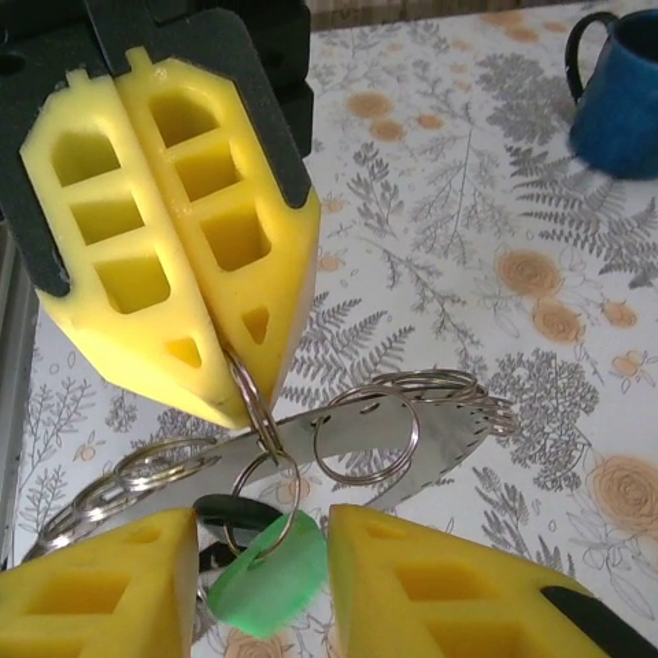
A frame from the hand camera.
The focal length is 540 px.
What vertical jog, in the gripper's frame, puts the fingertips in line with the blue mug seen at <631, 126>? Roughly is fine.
0.04 metres up.
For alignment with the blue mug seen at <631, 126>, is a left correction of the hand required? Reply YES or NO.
NO.
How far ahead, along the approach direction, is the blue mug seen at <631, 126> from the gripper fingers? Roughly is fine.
Around 0.32 metres.
